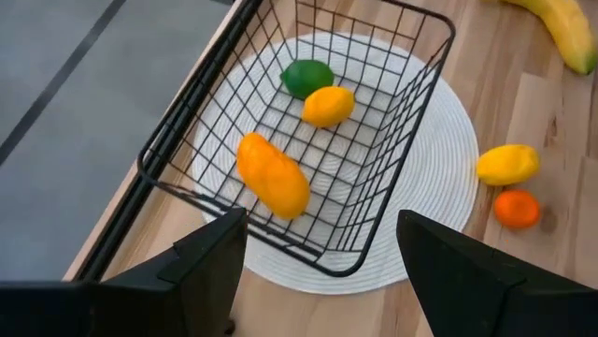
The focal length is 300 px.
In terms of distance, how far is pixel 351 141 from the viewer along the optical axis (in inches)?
15.66

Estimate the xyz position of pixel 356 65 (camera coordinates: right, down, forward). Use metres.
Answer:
(0.081, -0.155, 0.441)

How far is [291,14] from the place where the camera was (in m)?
0.48

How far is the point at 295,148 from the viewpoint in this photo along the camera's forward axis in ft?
1.32

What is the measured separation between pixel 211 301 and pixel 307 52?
43.7cm

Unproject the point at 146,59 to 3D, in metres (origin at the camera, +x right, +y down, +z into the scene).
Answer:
(-0.826, -0.596, 1.600)

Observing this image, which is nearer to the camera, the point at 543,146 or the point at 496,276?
the point at 496,276

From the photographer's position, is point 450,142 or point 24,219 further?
point 24,219

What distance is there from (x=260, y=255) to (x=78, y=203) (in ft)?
4.57

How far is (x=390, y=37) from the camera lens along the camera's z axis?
456mm

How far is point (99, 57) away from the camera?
1.63 m

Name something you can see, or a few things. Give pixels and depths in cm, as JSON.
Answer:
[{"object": "lemon", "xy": [328, 106], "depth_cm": 36.7}, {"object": "green pepper", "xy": [306, 76], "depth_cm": 39.4}, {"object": "mango", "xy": [272, 175], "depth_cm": 33.6}]

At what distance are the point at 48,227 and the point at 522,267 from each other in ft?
5.72

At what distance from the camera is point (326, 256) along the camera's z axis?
13.96 inches

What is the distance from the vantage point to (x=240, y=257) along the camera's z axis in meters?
0.10

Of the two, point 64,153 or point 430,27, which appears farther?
point 64,153

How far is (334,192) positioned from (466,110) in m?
0.21

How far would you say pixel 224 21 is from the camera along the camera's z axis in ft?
1.60
